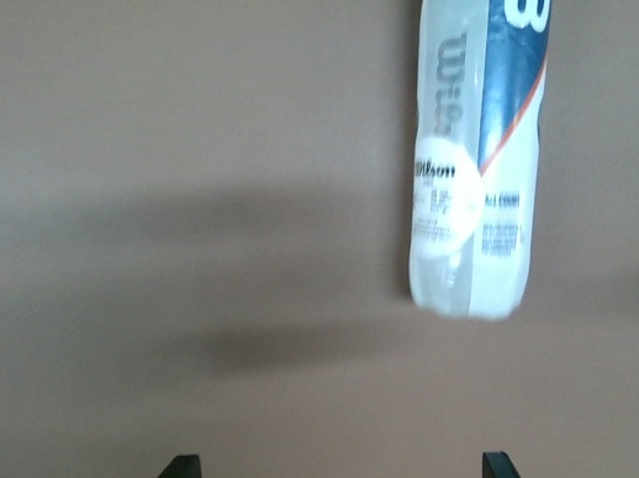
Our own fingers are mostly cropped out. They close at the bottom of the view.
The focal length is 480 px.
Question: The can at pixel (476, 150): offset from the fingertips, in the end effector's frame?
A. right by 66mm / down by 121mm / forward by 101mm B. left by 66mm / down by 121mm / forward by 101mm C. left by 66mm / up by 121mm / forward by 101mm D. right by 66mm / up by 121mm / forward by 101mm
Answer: D

